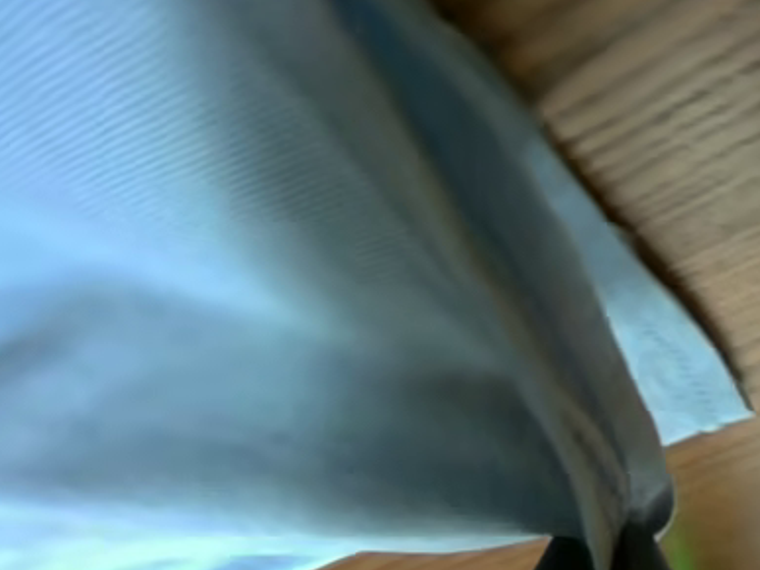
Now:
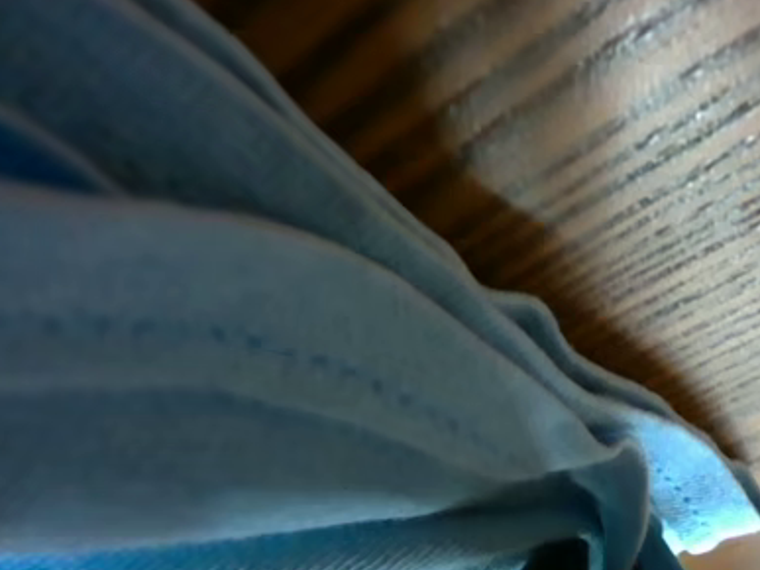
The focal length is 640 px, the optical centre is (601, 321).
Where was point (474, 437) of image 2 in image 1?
[586, 332]
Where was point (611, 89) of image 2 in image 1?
[665, 174]
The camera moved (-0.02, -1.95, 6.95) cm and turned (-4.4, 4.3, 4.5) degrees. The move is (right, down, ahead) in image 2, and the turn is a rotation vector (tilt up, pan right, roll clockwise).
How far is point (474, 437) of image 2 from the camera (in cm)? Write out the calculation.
In image 1: (586, 332)
Lens distortion: small
With the camera's turn undone = (586, 332) rotated by (4.4, -4.3, -4.5) degrees = (537, 286)
Disparity in y = 286 - 437 = -151 px
Pixels from centre = 286 - 321 = -35 px
Depth = (focal length × move down - pixels from centre × move ahead) / disparity = (640 × (-1.95) - (-35) × 6.95) / (-151) = (-1248 - (-243.25)) / (-151) = -1004.75 / (-151) = 6.7 cm
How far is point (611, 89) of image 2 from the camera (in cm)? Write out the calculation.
In image 1: (665, 174)
Lens distortion: small
With the camera's turn undone = (665, 174) rotated by (4.4, -4.3, -4.5) degrees = (604, 119)
Disparity in y = 119 - 89 = 30 px
Pixels from centre = 119 - 321 = -202 px
Depth = (focal length × move down - pixels from centre × move ahead) / disparity = (640 × (-1.95) - (-202) × 6.95) / 30 = (-1248 - (-1403.9)) / 30 = 155.9 / 30 = 5.2 cm
